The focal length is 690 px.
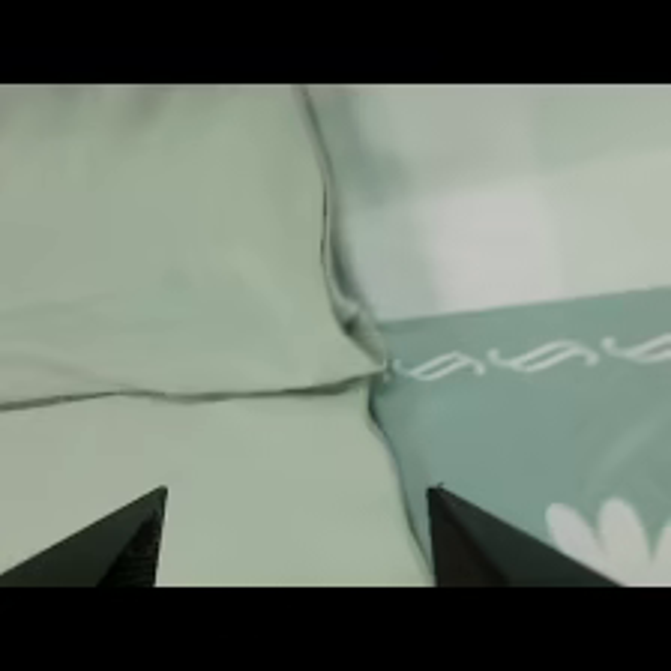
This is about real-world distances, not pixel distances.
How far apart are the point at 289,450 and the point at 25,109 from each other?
0.183 meters

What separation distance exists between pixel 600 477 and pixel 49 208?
0.829ft

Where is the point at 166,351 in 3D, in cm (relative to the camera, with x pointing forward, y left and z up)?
(31.2, 5.7, 0.9)

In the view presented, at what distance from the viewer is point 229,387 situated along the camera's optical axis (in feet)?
0.988

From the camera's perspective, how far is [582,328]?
0.724 feet

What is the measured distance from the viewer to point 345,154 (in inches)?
9.24

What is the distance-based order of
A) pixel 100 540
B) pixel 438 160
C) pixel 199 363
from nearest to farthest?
pixel 100 540 < pixel 438 160 < pixel 199 363

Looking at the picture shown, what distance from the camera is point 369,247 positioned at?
0.801ft

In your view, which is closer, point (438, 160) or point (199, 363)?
point (438, 160)

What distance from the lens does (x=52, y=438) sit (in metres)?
0.382

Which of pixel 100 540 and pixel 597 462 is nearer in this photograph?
pixel 100 540

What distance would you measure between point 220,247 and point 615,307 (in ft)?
0.479

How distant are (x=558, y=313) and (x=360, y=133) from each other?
0.088 m

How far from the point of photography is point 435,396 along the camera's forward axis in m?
0.256

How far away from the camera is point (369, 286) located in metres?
0.251

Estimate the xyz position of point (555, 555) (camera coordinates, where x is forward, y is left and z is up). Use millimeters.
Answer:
(147, -57, -39)

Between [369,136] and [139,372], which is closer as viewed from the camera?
[369,136]

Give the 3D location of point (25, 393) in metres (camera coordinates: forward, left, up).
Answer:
(0.375, 0.145, -0.012)

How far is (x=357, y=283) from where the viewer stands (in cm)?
25.3

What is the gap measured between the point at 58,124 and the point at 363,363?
162 millimetres

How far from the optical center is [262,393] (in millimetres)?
294

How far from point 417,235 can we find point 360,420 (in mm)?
80

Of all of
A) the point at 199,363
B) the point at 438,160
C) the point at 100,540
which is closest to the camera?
the point at 100,540
